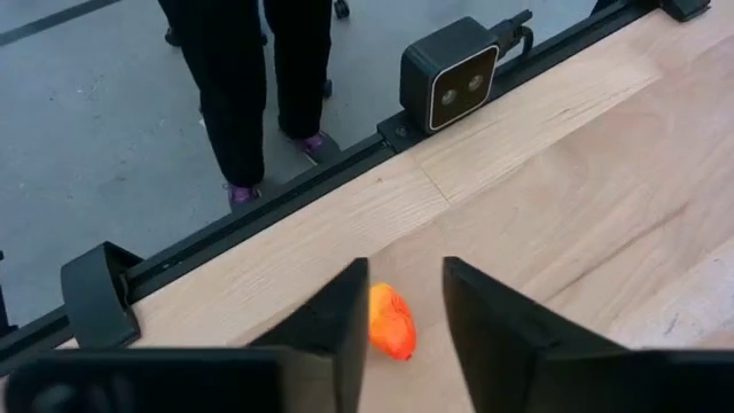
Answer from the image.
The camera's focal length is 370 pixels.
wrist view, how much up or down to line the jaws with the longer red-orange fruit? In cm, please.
5.2cm down
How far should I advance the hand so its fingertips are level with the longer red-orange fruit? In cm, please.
around 3.4cm
